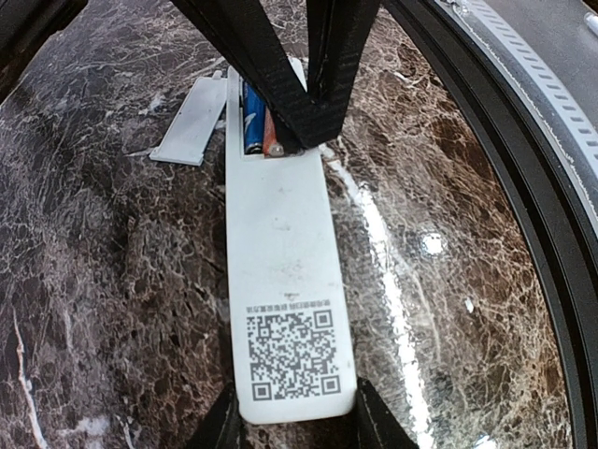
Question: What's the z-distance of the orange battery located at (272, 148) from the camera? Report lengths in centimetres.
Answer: 11.6 cm.

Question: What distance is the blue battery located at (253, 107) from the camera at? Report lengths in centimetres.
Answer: 12.6 cm.

